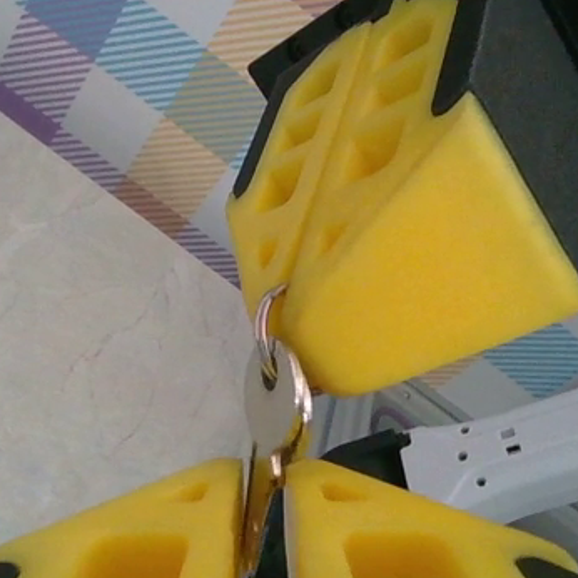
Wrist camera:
Q1. In the camera's picture, would you move the gripper up or down to point at the silver key near (273, 418)?
A1. up

Q2. How far do I need to slide sideways to line up with the silver key near (273, 418)?
A2. 0.1 cm to the right

Q3. distance from camera to the silver key near (273, 418)?
A3. around 8.3 cm

